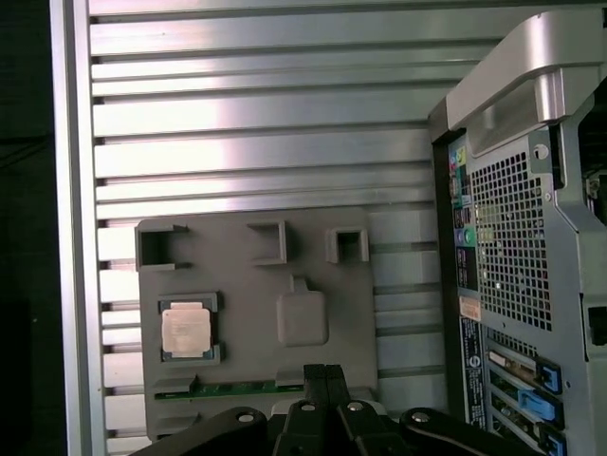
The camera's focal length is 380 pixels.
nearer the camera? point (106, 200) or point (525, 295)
point (525, 295)
